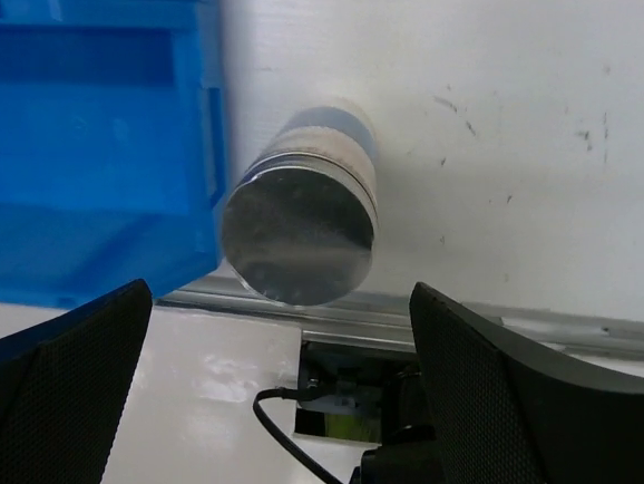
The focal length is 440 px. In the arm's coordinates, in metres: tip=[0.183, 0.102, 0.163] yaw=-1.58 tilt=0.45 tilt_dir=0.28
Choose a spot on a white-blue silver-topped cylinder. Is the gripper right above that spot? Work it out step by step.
White-blue silver-topped cylinder: at (299, 233)
Spot straight below the gripper: (285, 273)
Gap right in the picture ≈ 0.005 m
Gap up in the picture ≈ 0.017 m
Picture right, in the arm's axes = (cos(yaw), sin(yaw)) = (cos(-1.58), sin(-1.58)) = (-0.009, -1.000)
Picture up, in the arm's axes = (-sin(yaw), cos(yaw)) = (1.000, -0.009)
Move = gap right × picture right + gap up × picture up = 0.005 × (-0.009, -1.000) + 0.017 × (1.000, -0.009) = (0.017, -0.005) m
New position = tip + move = (0.183, 0.102) + (0.017, -0.005) = (0.200, 0.097) m
Distance to move = √(0.017² + (-0.005)²) = 0.018 m
Lined up (within 0.02 m)? 0.018 < 0.02, so yes
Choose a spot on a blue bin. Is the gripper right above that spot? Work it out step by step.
Blue bin: at (83, 146)
Spot straight below the gripper: (285, 273)
Gap right in the picture ≈ -0.173 m
Gap up in the picture ≈ 0.005 m
Picture right, in the arm's axes = (cos(yaw), sin(yaw)) = (cos(-1.58), sin(-1.58)) = (-0.009, -1.000)
Picture up, in the arm's axes = (-sin(yaw), cos(yaw)) = (1.000, -0.009)
Move = gap right × picture right + gap up × picture up = -0.173 × (-0.009, -1.000) + 0.005 × (1.000, -0.009) = (0.007, 0.173) m
New position = tip + move = (0.183, 0.102) + (0.007, 0.173) = (0.190, 0.275) m
Distance to move = √(0.007² + 0.173²) = 0.173 m
Lined up (within 0.02 m)? 0.173 ≥ 0.02, so no
